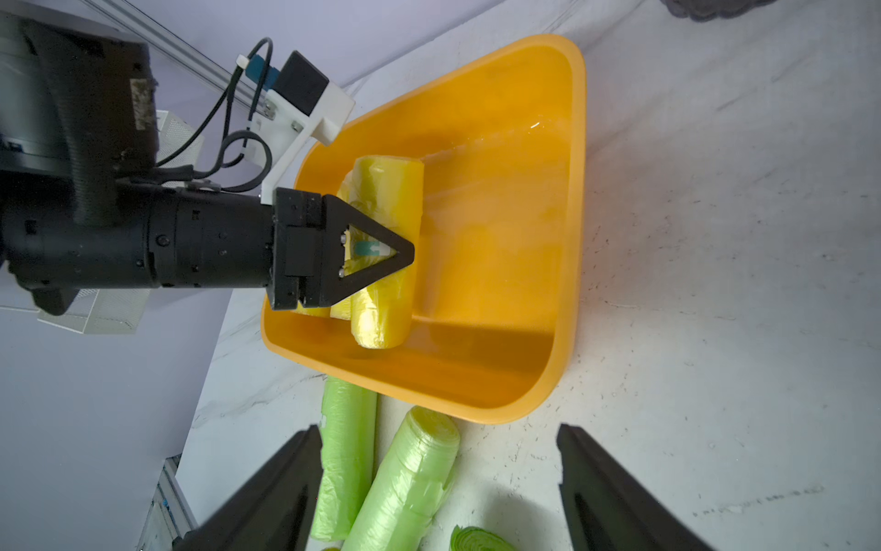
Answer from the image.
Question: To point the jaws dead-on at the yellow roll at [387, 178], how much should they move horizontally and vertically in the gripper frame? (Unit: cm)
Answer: 4.2 left / 3.6 up

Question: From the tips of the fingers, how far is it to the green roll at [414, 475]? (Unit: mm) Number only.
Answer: 152

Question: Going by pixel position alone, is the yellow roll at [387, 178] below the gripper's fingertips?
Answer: no

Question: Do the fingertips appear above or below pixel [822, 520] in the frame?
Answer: above

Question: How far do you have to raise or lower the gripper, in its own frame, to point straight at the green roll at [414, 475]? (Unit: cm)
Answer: 13.2 down

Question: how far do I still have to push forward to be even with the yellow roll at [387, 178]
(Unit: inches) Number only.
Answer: 7.8

